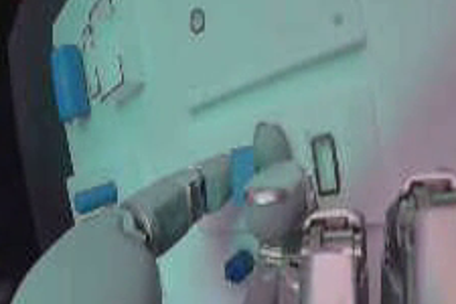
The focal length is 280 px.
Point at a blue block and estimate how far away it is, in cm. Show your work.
Location: (69, 90)
Edges: (64, 45), (74, 117)
Size in pixels = √((74 - 64)² + (117 - 45)²) = 73 px
Real size ≈ 6.2 cm
Distance = focal length × real size / size in pixels = 280 × 6.2 / 73 = 23.8 cm
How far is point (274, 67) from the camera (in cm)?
13.1
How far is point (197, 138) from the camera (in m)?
0.175
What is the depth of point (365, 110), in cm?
11.3
